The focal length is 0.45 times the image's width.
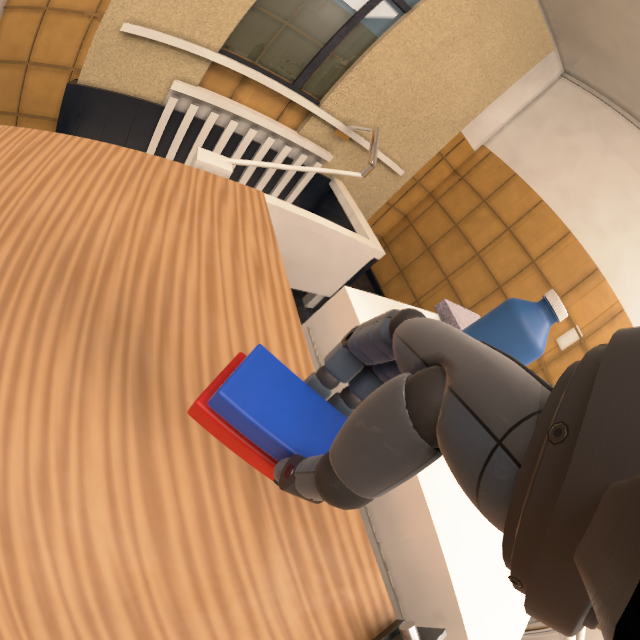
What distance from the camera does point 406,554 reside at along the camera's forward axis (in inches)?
9.70

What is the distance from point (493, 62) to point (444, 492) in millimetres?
2230

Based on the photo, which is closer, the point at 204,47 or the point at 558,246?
the point at 204,47

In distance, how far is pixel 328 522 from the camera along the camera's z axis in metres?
0.225

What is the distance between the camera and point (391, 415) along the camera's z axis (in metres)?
0.069

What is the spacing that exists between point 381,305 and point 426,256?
1920 millimetres

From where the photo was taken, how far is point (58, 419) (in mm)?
135

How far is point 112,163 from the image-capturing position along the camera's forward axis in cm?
29.0

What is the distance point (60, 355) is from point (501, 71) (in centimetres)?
238.9

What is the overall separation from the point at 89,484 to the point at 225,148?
5.301ft

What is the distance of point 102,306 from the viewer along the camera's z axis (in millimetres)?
204

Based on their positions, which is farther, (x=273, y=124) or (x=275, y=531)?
(x=273, y=124)

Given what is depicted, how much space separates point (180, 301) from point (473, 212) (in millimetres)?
2172

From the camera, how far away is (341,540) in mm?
220

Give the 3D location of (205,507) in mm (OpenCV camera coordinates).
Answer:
(-87, 143, 173)

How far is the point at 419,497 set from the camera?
0.255 m

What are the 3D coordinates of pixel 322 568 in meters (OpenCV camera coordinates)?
(0.002, 0.225, 0.191)

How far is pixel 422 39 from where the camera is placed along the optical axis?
3.100 ft

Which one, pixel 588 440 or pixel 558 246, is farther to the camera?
pixel 558 246

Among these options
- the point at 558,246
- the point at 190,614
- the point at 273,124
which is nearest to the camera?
the point at 190,614

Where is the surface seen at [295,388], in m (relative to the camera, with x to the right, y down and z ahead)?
(-0.013, 0.035, 0.145)

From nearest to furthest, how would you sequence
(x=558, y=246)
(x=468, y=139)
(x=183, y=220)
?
(x=183, y=220)
(x=558, y=246)
(x=468, y=139)

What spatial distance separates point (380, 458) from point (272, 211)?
3.492ft
